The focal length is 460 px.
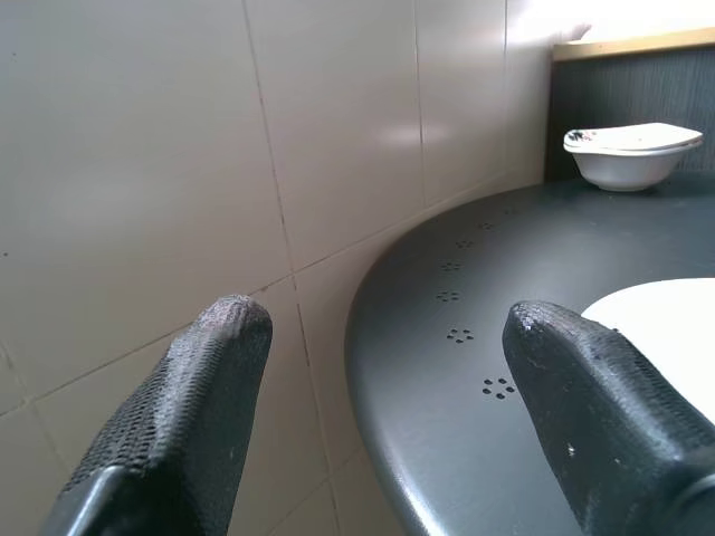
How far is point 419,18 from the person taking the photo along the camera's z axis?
0.476m

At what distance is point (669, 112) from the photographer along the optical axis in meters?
0.678

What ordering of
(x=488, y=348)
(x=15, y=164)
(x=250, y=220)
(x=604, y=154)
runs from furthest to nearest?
1. (x=604, y=154)
2. (x=250, y=220)
3. (x=488, y=348)
4. (x=15, y=164)

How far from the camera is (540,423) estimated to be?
88mm

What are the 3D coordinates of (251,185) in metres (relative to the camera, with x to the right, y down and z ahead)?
(-0.087, -0.064, 0.359)

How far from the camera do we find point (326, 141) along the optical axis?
409 mm

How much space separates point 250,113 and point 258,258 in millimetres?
115

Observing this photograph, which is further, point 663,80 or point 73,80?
point 663,80

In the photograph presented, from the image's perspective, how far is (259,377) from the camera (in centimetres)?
9.6

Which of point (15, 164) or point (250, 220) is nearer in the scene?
point (15, 164)

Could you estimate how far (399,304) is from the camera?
1.211ft

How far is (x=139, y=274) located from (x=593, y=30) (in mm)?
890

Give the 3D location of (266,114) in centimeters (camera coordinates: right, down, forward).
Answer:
(-7.5, -11.9, 35.6)

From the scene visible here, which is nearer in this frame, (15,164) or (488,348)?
(15,164)

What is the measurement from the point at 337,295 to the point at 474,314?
16.4 cm

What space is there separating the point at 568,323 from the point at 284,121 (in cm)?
33.2

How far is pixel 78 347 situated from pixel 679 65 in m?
0.798

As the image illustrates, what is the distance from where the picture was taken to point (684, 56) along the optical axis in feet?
2.084

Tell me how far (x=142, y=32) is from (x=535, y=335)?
29.7 cm

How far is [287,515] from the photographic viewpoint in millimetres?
481

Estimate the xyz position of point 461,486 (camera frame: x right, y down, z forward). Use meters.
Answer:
(0.044, 0.096, 0.198)

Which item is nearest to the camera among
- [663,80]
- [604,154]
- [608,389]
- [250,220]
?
[608,389]

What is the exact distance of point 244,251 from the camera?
14.41 inches
